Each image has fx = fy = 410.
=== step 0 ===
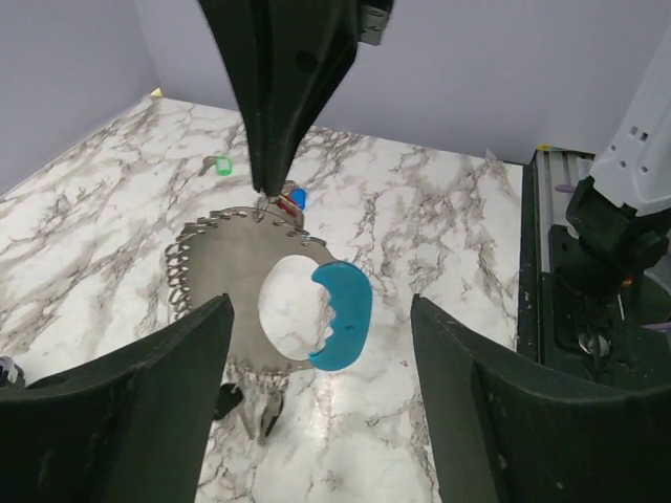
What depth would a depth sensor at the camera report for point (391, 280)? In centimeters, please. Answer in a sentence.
In this image, the depth of point (391, 280) is roughly 48.9 cm.
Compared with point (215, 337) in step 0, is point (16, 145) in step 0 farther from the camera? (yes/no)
yes
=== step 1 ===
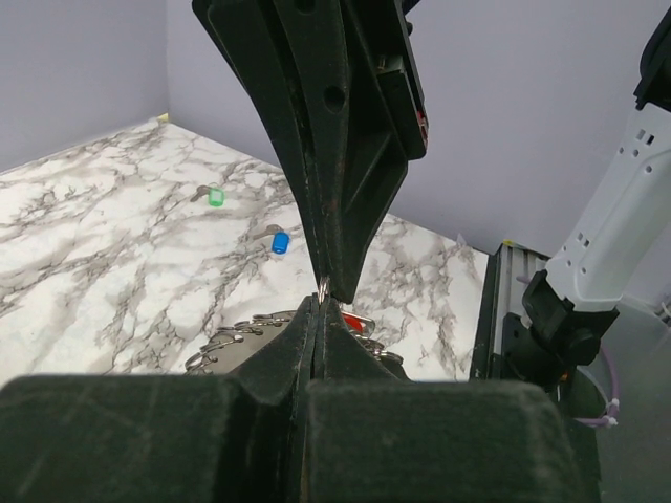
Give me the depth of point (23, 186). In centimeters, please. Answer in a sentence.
Looking through the camera, point (23, 186) is about 58.1 cm away.
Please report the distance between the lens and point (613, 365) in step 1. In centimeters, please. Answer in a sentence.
Judging by eye, point (613, 365) in step 1 is 57.7 cm from the camera.
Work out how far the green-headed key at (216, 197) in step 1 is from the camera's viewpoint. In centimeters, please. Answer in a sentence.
The camera depth at the green-headed key at (216, 197) in step 1 is 66.8 cm.
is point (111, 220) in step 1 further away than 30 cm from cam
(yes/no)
yes
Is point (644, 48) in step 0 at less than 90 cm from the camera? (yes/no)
yes
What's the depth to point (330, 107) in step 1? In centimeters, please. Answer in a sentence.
The distance between the camera and point (330, 107) in step 1 comes out to 15.2 cm.
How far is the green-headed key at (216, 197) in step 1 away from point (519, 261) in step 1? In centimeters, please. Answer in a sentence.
The straight-line distance between the green-headed key at (216, 197) in step 1 and point (519, 261) in step 1 is 54.0 cm.
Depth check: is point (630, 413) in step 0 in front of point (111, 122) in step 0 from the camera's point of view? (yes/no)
yes
